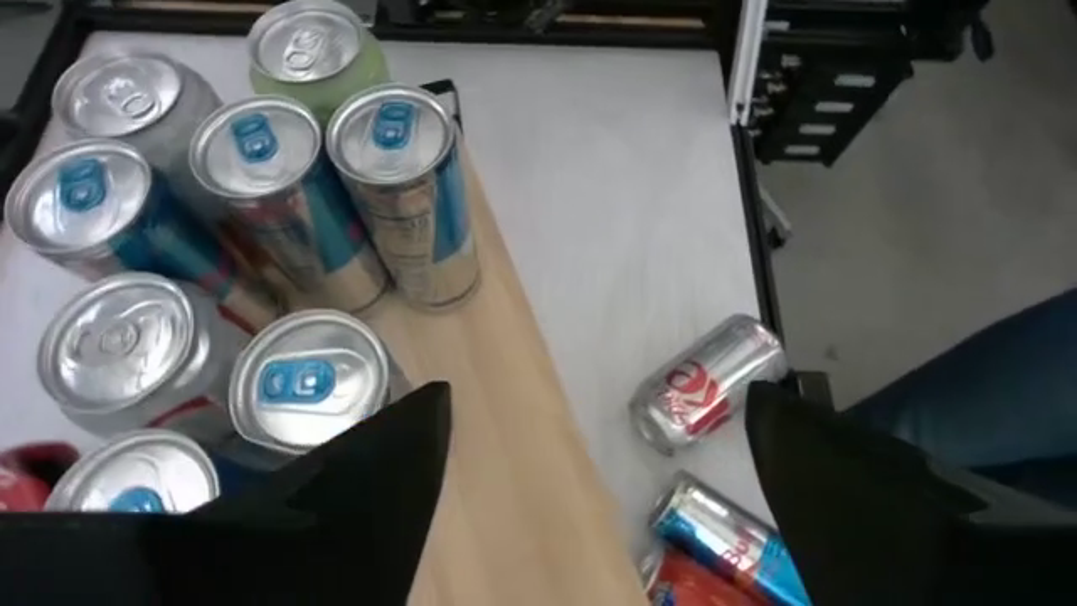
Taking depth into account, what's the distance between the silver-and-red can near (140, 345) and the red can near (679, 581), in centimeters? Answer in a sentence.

A straight line from the silver-and-red can near (140, 345) to the red can near (679, 581) would be 33.5 cm long.

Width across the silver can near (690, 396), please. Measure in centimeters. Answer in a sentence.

From the image, the width of the silver can near (690, 396) is estimated at 5.9 cm.

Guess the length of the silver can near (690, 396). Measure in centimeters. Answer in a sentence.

The longest visible dimension of the silver can near (690, 396) is 12.8 cm.

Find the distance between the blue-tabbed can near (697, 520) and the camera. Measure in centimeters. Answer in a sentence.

Along the camera's viewing axis, the blue-tabbed can near (697, 520) is 38.4 cm out.

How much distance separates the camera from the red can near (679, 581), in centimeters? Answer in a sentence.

The distance between the lens and the red can near (679, 581) is 36.2 cm.

